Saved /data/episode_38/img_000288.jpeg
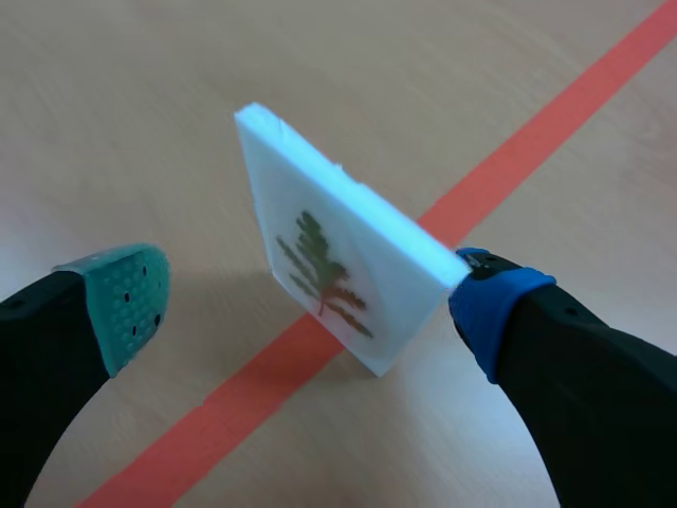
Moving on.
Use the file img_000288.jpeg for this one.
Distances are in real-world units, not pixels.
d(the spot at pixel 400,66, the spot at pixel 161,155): 0.138 m
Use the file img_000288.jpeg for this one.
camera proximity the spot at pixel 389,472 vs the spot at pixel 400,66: the spot at pixel 389,472
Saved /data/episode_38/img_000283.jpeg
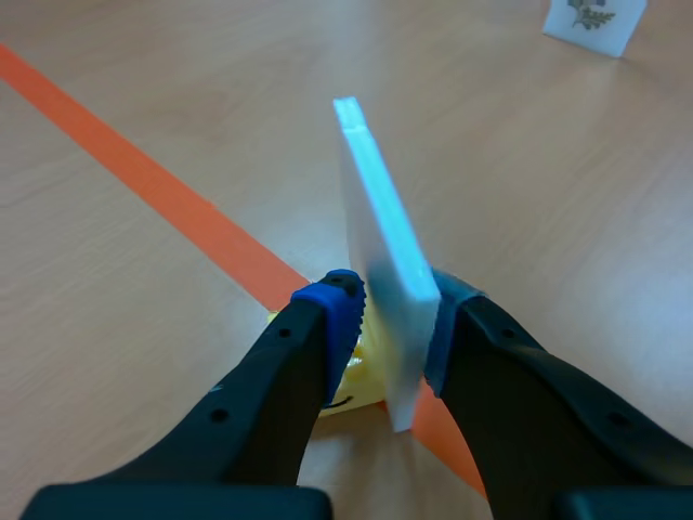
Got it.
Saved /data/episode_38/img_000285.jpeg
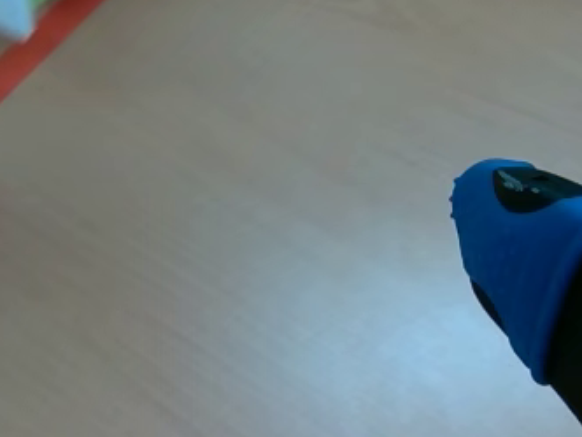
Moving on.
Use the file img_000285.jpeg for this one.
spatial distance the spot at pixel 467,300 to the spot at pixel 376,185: 0.072 m
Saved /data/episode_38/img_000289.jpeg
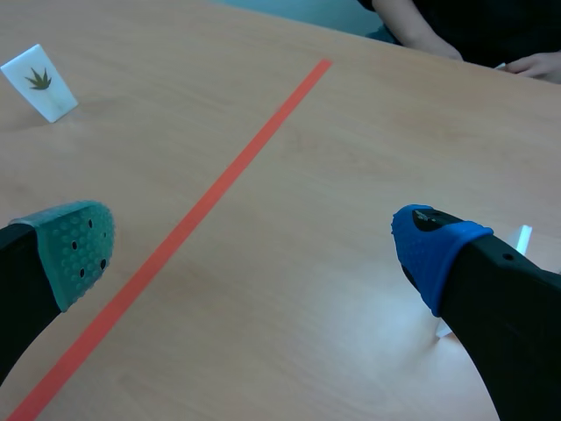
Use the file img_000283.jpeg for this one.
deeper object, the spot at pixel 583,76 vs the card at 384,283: the spot at pixel 583,76
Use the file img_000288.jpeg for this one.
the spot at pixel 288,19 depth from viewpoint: 0.246 m
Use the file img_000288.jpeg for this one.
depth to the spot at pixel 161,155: 0.198 m
